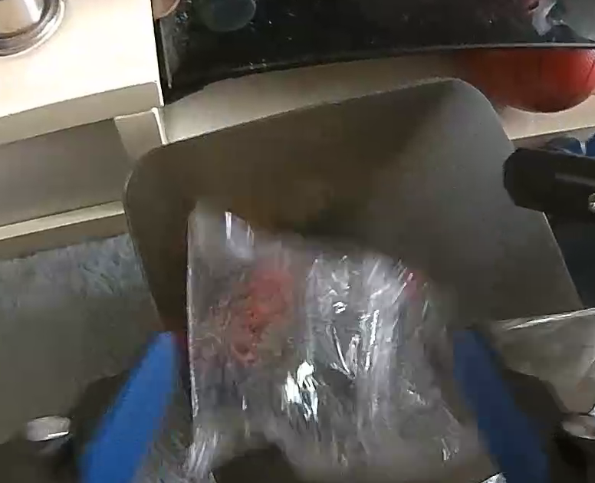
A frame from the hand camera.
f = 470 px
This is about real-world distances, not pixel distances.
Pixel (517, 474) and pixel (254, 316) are 12.2 cm apart.
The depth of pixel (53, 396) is 36.7 cm.
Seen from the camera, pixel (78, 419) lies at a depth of 9.0 cm.
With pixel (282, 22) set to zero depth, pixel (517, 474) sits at -17.1 cm.
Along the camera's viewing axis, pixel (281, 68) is 24.6 cm out.
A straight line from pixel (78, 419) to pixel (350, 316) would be 12.0 cm long.
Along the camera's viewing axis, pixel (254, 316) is 18.2 cm out.
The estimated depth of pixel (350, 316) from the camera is 18.7 cm.
